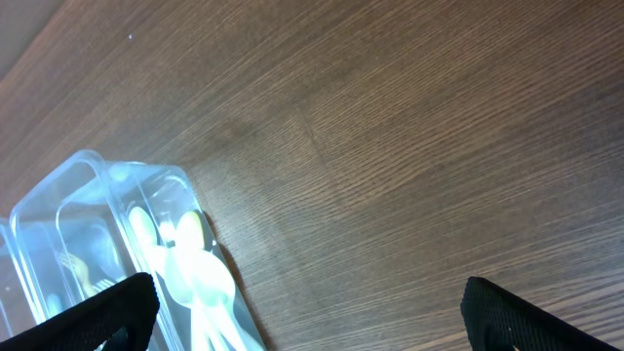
Query: Can you tell how far point (488, 39) is from the camera?
Result: 223 mm.
Query: I'm trying to tell which is farther from the camera, point (367, 268) or point (47, 167).
Result: Point (47, 167).
Query: Find out if point (537, 277) is farther than 100 mm from the camera
(Y/N)
Result: Y.
Query: Where along the depth axis is point (244, 23), counting from the camera?
Result: 295 mm.
Query: How far does point (416, 26) lie from the point of view of this shot?
Result: 241 mm.
Query: If I drew a straight line from point (488, 39) to point (367, 268), how long would it be?
Result: 196 mm.
Query: Is point (453, 308) in excess of 200 mm from the lens? (Y/N)
Result: Y.
